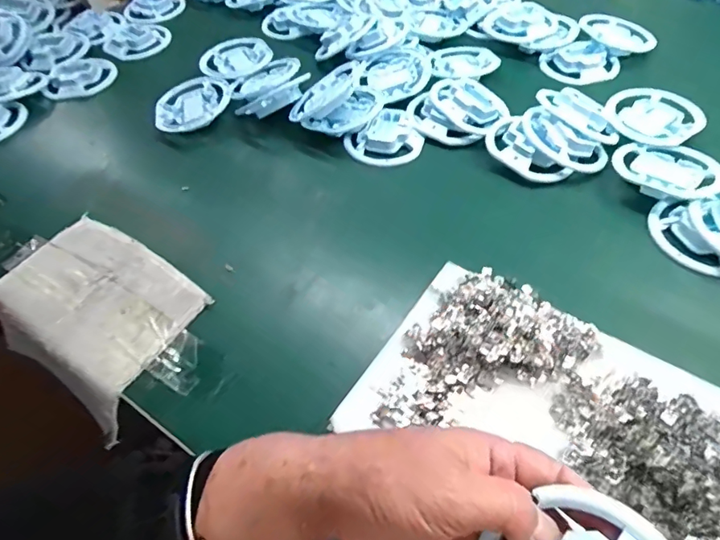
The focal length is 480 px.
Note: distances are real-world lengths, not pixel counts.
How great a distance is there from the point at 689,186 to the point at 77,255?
2.106ft

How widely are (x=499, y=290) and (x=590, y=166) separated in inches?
8.86

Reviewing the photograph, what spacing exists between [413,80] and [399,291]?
0.327m

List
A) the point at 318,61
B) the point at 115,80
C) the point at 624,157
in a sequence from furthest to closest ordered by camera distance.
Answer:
the point at 115,80, the point at 318,61, the point at 624,157

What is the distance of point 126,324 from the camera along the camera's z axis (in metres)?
0.455

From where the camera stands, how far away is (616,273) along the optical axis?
45.5cm

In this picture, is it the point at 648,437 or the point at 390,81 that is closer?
the point at 648,437

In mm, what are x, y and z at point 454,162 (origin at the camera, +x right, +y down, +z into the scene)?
(109, -123, 540)

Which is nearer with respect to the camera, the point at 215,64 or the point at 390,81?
the point at 390,81

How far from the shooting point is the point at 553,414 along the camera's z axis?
0.363 m

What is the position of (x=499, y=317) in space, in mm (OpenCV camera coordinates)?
(112, 37, 380)

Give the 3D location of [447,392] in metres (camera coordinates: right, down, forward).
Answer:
(0.069, 0.094, 0.377)

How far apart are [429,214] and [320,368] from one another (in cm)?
20.1

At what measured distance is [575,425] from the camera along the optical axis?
0.355 meters

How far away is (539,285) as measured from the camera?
0.462 metres

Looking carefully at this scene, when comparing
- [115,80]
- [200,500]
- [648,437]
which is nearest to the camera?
[200,500]

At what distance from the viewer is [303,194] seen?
546mm

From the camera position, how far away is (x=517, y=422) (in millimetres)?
364

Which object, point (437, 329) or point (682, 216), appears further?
point (682, 216)

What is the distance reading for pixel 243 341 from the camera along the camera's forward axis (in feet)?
1.432

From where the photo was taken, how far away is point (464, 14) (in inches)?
28.66

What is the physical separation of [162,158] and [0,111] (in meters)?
0.320

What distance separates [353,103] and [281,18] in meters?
0.299
